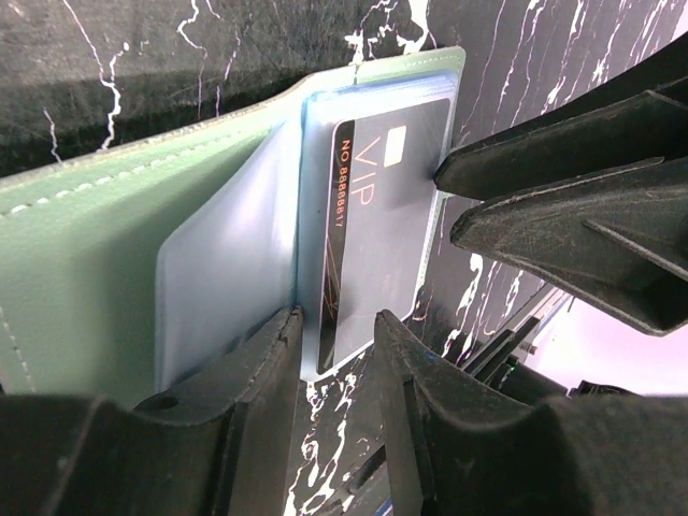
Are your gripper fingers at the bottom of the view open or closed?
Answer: Slightly open
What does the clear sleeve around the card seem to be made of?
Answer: Clear plastic
In this image, which is closer: the point at (169,232) or the dark card marked VIP at (384,226)?
Answer: point at (169,232)
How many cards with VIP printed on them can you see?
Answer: There is one card with VIP printed on it.
i need the depth for the point at (327,442)
(Unit: centimetres) Just the number.
Answer: 21.8
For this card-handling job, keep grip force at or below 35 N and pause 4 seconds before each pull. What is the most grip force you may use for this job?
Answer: I may use at most 35 N of grip force.
